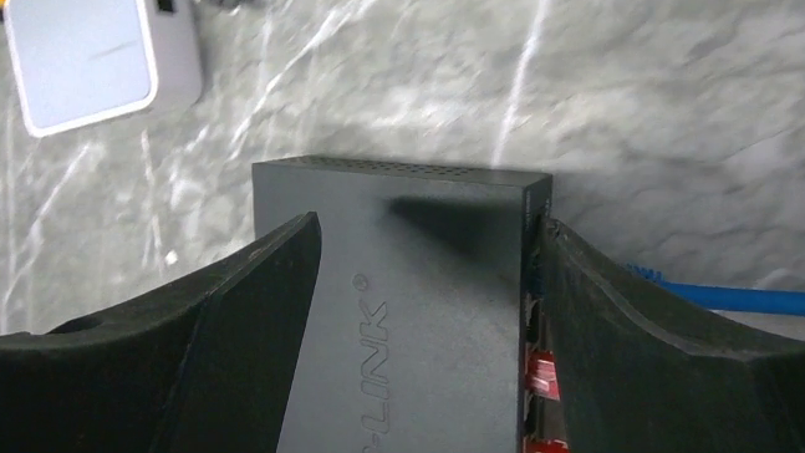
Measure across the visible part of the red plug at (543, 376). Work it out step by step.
Actual size ≈ 1.3 cm
Edge pixels: (543, 351), (543, 396)
Size in the image = 396 - 351 = 45 px
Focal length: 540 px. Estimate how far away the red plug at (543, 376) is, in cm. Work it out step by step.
Depth = focal length × actual size / size in the image = 540 × 1.3 / 45 = 15.6 cm
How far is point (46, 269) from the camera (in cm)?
30.9
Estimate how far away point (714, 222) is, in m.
0.144
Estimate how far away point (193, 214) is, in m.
0.243
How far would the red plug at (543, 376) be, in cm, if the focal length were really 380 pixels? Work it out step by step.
Depth = focal length × actual size / size in the image = 380 × 1.3 / 45 = 11.0 cm
